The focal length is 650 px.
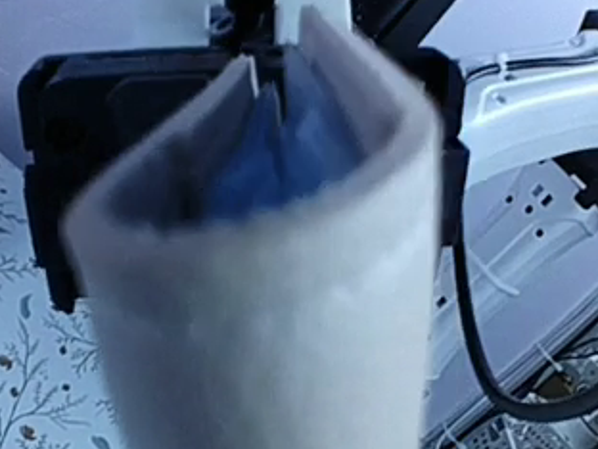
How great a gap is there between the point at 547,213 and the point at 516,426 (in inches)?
20.82

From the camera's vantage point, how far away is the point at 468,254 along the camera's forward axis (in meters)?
0.46

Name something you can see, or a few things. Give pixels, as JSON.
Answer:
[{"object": "light blue card", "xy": [273, 142]}, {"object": "holder", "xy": [273, 367]}]

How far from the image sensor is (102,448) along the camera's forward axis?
41.6cm

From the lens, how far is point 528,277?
0.44 meters

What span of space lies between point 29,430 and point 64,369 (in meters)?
0.07

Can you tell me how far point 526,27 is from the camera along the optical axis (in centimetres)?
63.1

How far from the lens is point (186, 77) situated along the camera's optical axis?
0.392ft

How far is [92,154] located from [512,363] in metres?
0.73

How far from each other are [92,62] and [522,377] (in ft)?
2.39

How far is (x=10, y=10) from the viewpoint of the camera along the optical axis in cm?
61.8

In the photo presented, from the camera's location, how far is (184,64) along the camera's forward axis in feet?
0.42

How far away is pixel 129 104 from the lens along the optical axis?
0.387ft

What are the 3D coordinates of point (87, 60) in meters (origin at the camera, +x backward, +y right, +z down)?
(-0.129, -0.044, -0.034)

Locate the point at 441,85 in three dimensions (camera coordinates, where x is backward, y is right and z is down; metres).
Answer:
(-0.147, 0.033, -0.032)
